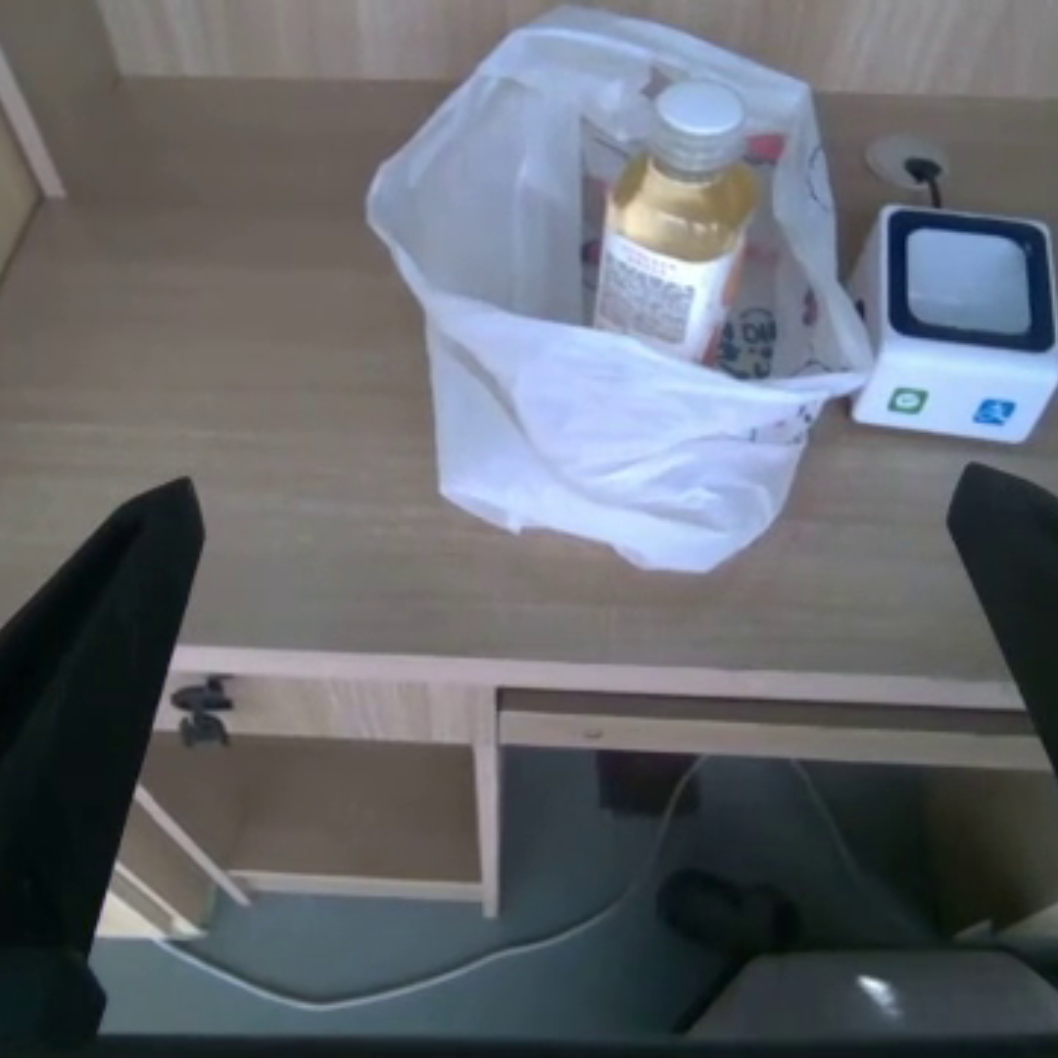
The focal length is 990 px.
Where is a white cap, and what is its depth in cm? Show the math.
Position in the image: (695, 142)
Edges: (653, 126), (742, 126)
Size in pixels = 742 - 653 = 89 px
Actual size: about 3.4 cm
Depth = focal length * actual size / size in pixels = 990 * 3.4 / 89 = 37.8 cm
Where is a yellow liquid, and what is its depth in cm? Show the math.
Position in the image: (680, 216)
Edges: (611, 202), (748, 214)
Size in pixels = sqrt((748 - 611)^2 + (214 - 202)^2) = 138 px
Actual size: about 5.8 cm
Depth = focal length * actual size / size in pixels = 990 * 5.8 / 138 = 41.6 cm
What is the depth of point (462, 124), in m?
0.544
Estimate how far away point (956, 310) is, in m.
0.491
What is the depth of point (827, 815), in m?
1.087
